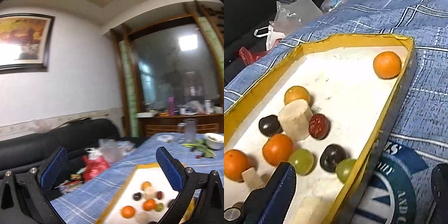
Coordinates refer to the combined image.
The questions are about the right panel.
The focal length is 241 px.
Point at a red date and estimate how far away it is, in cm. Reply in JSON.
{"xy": [319, 126], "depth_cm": 24.7}
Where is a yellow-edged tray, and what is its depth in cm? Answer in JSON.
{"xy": [390, 107], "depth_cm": 21.2}
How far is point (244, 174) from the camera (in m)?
0.205
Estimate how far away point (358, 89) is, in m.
0.299
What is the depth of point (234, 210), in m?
0.072
